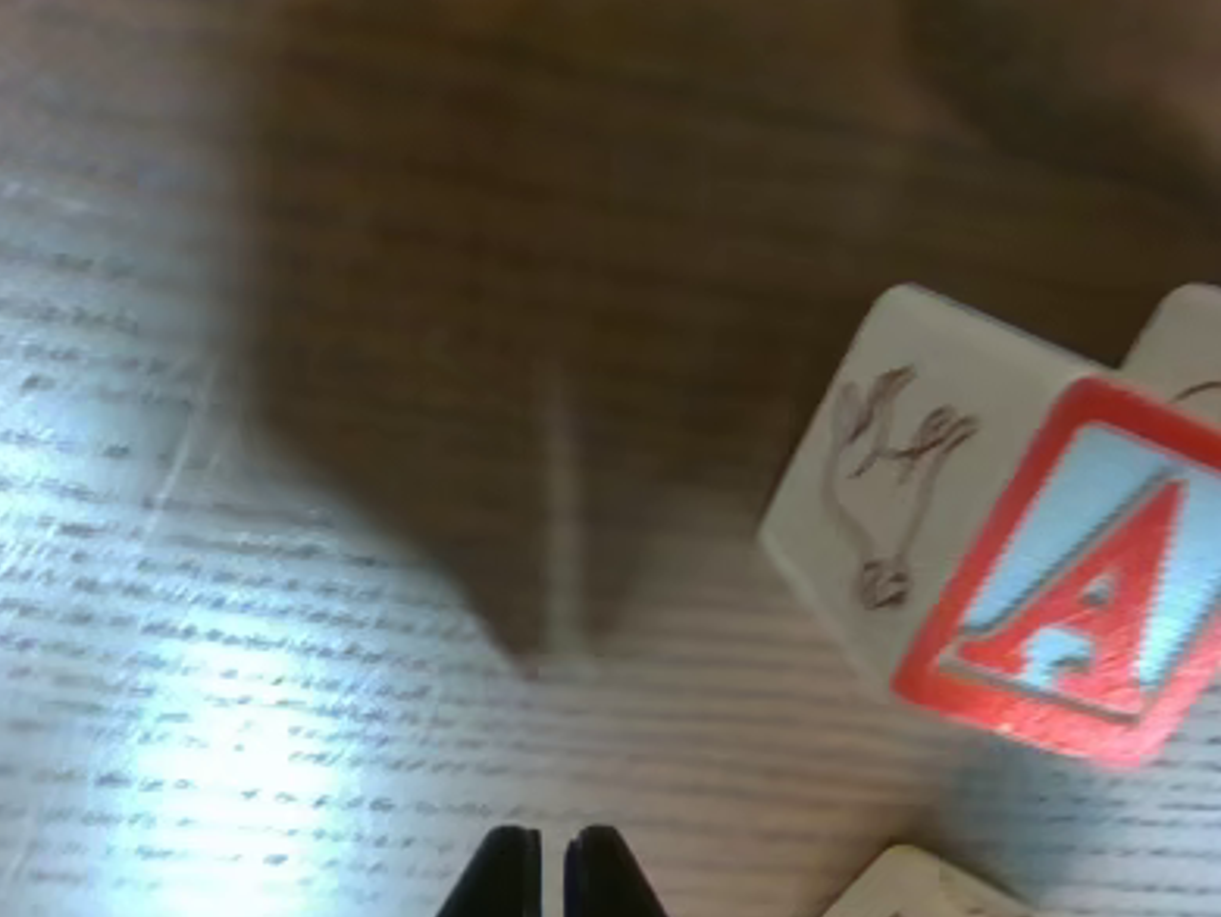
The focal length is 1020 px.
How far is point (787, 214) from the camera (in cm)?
9.5
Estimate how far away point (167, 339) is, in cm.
9.1
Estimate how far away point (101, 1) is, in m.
0.079
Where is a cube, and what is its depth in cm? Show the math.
Position in the image: (1028, 536)
Opposite edges: (945, 713), (1111, 376)
Apparent size = √((1111 - 945)² + (713 - 376)²) = 376 px
Actual size ≈ 2.9 cm
Depth = focal length · actual size / apparent size = 1020 · 2.9 / 376 = 7.9 cm
